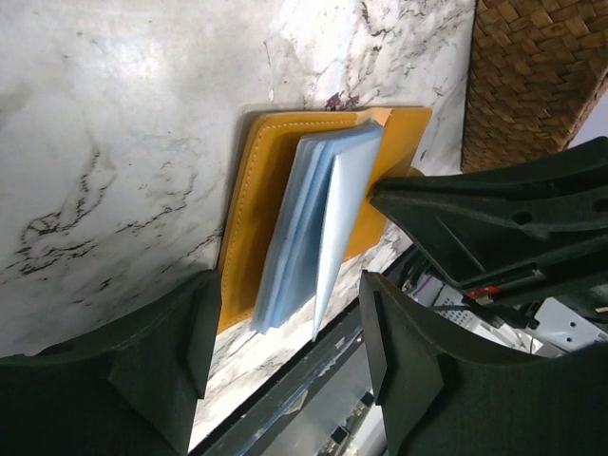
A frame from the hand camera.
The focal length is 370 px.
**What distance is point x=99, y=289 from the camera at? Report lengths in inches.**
Somewhere near 4.4 in.

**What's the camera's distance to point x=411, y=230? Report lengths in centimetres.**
Looks like 23.0 cm.

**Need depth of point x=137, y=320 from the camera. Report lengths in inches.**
It's 3.6 in away.

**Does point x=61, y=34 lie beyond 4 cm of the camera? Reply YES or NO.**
YES

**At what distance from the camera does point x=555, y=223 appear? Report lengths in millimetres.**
It's 181 mm away.

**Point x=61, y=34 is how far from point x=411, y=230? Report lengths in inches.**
About 7.8 in, straight-line.

